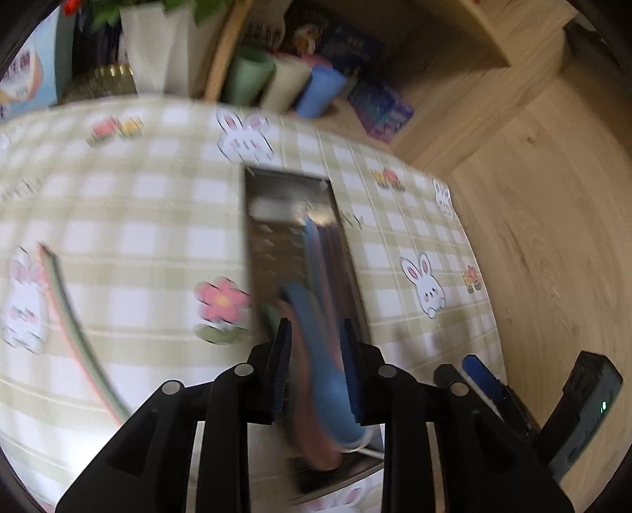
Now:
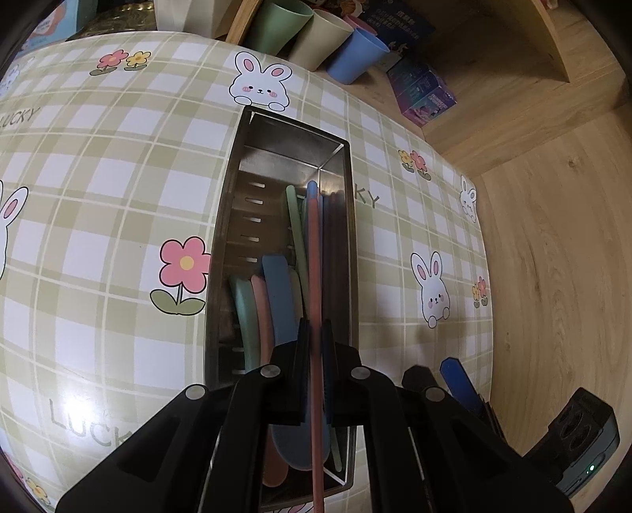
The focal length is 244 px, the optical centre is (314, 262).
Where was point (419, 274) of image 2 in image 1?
[411, 275]
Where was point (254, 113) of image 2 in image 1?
[250, 172]
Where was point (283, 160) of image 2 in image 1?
[280, 202]
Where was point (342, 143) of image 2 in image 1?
[323, 179]
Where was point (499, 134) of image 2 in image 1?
[459, 133]
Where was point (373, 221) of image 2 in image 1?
[363, 239]
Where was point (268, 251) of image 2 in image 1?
[285, 280]
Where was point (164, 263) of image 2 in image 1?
[203, 303]
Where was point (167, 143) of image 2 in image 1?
[179, 203]
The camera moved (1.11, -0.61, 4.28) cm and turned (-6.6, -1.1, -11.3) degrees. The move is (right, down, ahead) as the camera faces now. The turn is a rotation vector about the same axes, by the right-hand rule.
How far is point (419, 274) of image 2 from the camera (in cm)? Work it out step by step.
Match in image 1: (411, 275)
Lens distortion: too large to triangulate
Depth ≈ 26.8 cm
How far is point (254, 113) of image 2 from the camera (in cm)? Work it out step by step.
Match in image 1: (250, 172)
Lens distortion: too large to triangulate
Depth ≈ 15.5 cm
